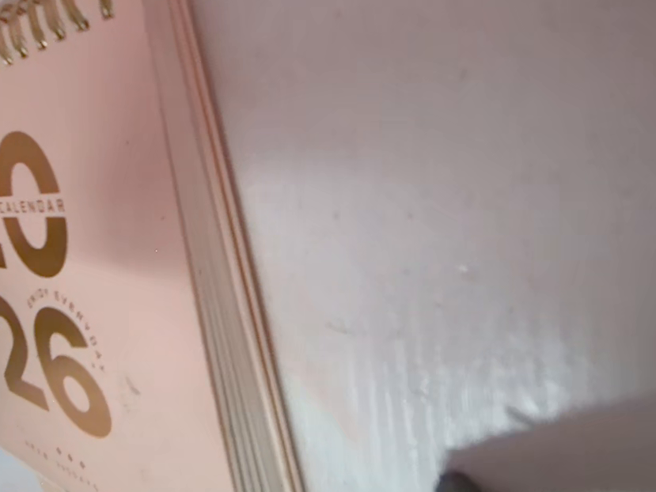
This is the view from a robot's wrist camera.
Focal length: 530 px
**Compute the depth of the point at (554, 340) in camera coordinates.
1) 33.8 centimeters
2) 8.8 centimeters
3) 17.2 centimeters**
2) 8.8 centimeters

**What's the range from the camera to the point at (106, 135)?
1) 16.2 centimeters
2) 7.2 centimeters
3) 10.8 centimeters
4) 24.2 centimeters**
3) 10.8 centimeters

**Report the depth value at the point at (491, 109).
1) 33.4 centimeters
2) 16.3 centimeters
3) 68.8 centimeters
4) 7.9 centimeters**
4) 7.9 centimeters

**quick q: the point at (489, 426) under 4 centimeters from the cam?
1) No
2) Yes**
1) No

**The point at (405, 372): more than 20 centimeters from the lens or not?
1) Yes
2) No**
2) No

